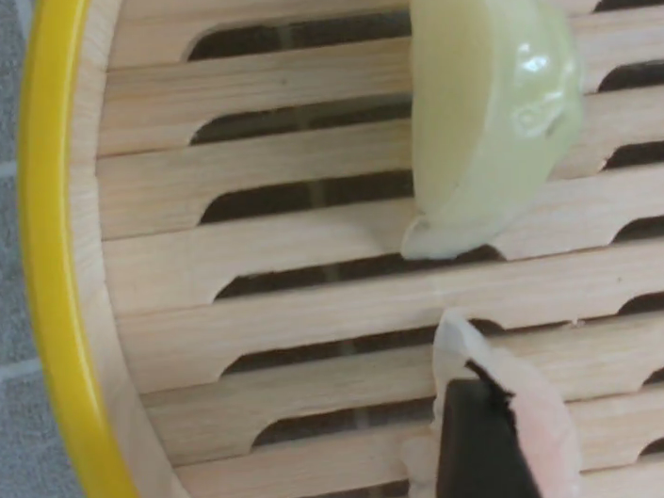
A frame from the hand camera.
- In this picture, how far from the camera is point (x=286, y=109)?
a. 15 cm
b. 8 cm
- a
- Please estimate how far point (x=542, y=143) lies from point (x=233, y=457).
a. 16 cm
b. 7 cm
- b
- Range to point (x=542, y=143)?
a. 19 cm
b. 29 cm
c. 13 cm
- c
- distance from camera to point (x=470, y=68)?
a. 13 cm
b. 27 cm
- a
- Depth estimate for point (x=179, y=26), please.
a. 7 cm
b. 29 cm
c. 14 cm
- c
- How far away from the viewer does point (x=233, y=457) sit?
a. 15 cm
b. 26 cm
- a
